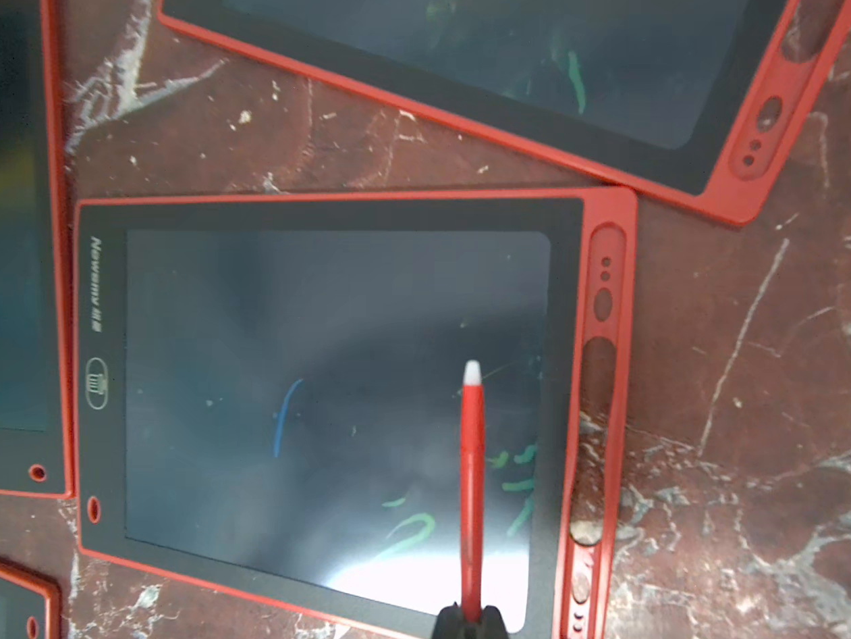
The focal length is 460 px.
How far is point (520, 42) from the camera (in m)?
0.14
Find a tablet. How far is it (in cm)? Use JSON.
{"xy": [282, 323], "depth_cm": 16.8}
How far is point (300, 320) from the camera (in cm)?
16.6
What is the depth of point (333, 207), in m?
0.16
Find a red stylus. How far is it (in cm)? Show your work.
Pixel: (471, 408)
Edge pixels: (472, 360), (472, 622)
Size in the image = 622 − 360 = 262 px
True size ≈ 4.7 cm
Distance = focal length × true size ÷ size in the image = 460 × 4.7 ÷ 262 = 8.3 cm
